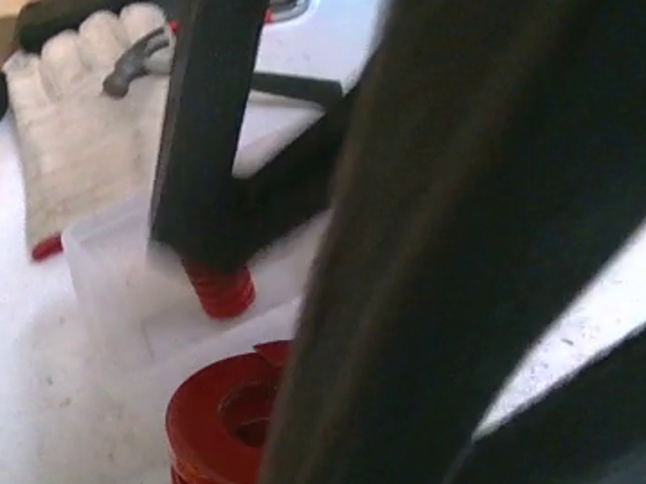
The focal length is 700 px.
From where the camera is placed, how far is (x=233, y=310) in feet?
1.170

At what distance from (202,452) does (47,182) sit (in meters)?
0.428

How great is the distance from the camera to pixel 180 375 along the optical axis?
271mm

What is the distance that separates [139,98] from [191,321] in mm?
207

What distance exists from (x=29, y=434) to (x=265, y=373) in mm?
290

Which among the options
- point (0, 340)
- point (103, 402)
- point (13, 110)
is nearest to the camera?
point (103, 402)

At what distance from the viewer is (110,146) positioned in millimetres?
479

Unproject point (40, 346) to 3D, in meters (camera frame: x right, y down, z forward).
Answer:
(-0.157, 0.058, 0.379)

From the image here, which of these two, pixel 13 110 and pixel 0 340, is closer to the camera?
pixel 0 340

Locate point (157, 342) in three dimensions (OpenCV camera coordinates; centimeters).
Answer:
(-8.7, 5.3, 36.4)

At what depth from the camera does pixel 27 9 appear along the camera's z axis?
2.062 feet

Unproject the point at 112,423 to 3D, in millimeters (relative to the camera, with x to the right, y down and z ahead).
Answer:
(-103, 89, 333)

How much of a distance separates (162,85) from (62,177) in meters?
0.100

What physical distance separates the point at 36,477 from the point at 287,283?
155mm

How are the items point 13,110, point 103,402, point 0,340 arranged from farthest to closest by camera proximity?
1. point 13,110
2. point 0,340
3. point 103,402

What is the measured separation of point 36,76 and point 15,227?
15.6 centimetres

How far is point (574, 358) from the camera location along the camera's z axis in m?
0.312

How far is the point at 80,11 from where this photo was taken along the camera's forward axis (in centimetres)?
60.6

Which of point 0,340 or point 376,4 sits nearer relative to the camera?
point 0,340

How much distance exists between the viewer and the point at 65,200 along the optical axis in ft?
1.469

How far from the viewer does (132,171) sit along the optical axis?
1.499ft

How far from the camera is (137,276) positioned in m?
0.400
